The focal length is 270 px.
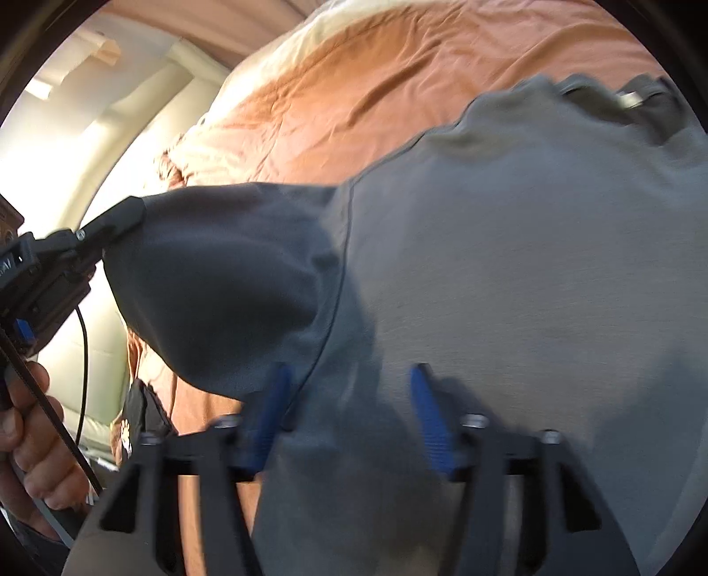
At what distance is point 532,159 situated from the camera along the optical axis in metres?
0.121

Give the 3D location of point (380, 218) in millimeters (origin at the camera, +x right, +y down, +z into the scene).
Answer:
(19, -52, 174)

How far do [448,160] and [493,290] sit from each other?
0.094 metres

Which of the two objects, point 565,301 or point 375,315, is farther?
point 375,315

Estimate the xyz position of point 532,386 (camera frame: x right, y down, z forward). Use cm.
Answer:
(7.4, 3.5, 9.4)

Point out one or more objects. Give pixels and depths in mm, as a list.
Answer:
- grey T-shirt [508, 275]: 115 mm

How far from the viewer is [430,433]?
0.270 feet

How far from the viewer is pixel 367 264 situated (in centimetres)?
16.9

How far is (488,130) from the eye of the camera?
14.2 cm

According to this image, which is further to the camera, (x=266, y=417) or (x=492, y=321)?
(x=492, y=321)

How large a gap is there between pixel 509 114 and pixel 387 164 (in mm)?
100

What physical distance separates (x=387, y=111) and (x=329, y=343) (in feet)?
0.767

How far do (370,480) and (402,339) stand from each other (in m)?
0.074

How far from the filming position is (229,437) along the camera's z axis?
0.071 metres

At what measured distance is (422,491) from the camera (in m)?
0.104

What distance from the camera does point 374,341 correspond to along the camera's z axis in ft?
0.491

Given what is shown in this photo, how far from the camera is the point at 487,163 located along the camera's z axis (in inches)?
5.46

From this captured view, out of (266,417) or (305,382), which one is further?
(305,382)
